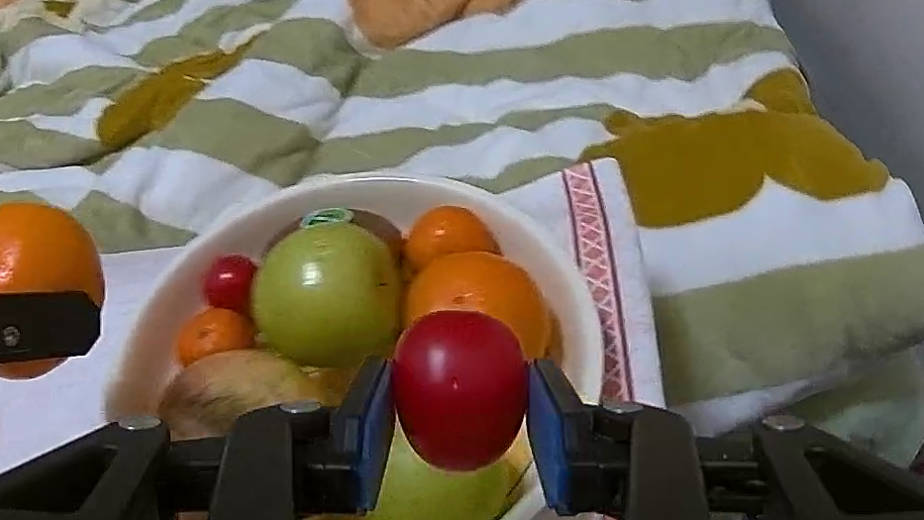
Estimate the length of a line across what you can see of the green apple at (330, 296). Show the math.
Actual size ≈ 5.4 cm
Opposite edges: (297, 363), (365, 227)
Size in pixels = √((365 − 297)² + (363 − 227)²) = 152 px
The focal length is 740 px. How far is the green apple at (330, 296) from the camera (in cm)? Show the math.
Distance from the camera = focal length × actual size ÷ size in pixels = 740 × 5.4 ÷ 152 = 26.3 cm
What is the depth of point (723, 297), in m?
0.45
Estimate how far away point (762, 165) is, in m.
0.47
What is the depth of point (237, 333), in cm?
29.2
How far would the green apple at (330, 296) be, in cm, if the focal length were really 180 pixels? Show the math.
Distance from the camera = focal length × actual size ÷ size in pixels = 180 × 5.4 ÷ 152 = 6.4 cm
